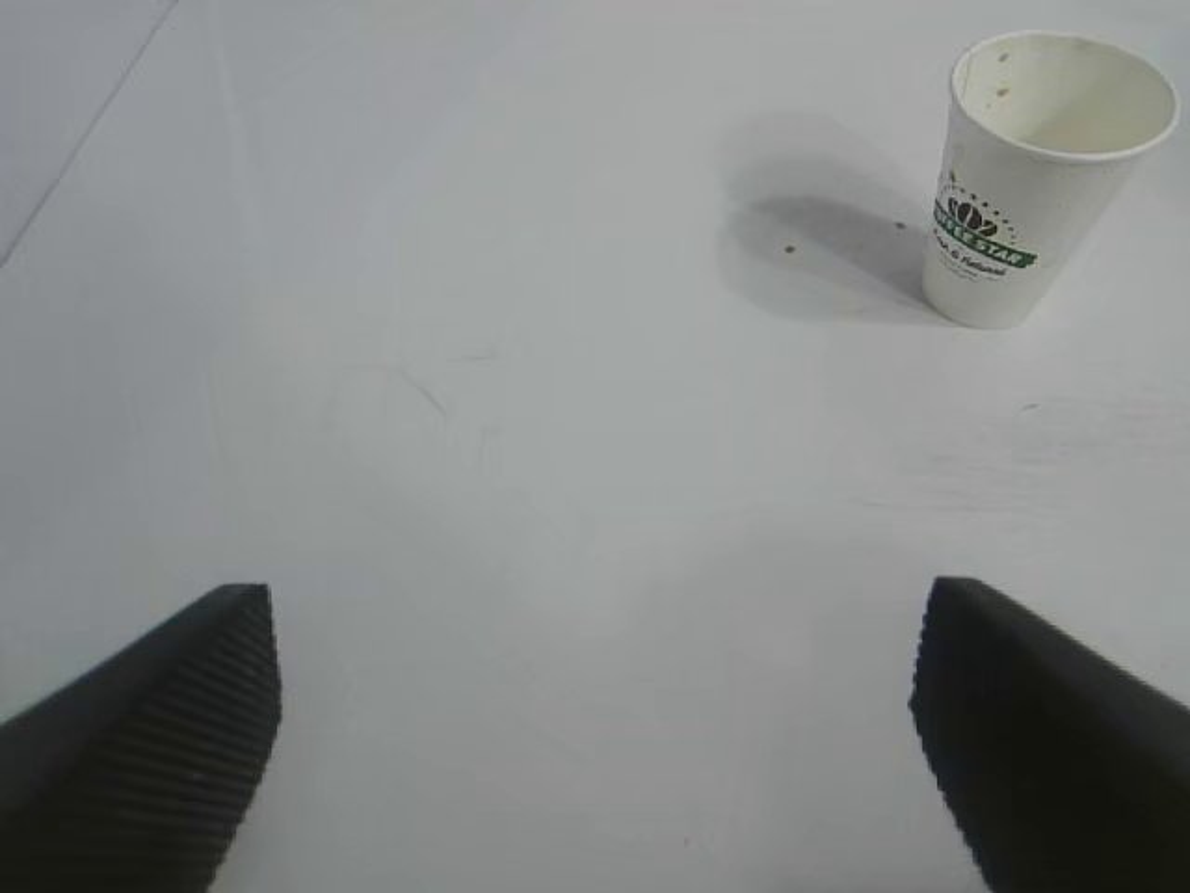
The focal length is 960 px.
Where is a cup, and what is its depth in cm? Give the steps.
Pixel: (1055, 112)
Endpoints: (951, 114), (1091, 224)
Size in the image = √((1091 - 951)² + (224 - 114)²) = 178 px
Real size ≈ 7.5 cm
Distance = focal length × real size / size in the image = 960 × 7.5 / 178 = 40.4 cm
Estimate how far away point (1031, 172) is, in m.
0.376
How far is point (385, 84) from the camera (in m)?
0.585
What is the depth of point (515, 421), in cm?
43.9
